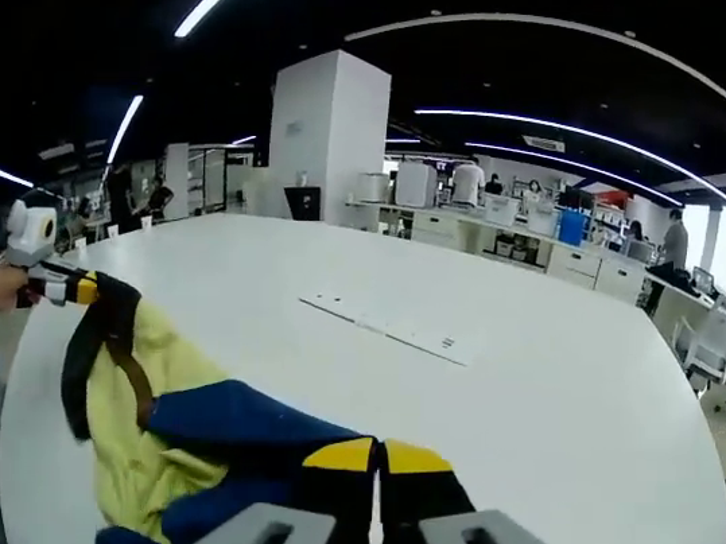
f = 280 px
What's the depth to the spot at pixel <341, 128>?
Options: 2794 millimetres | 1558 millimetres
2794 millimetres
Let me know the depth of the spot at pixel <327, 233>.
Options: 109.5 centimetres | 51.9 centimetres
109.5 centimetres
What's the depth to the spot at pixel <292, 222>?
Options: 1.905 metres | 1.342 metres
1.342 metres
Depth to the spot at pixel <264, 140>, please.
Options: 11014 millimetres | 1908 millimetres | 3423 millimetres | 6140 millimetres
3423 millimetres
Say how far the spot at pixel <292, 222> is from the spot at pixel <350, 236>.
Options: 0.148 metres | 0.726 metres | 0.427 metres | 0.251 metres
0.427 metres
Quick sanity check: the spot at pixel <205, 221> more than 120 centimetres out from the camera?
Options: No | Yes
Yes
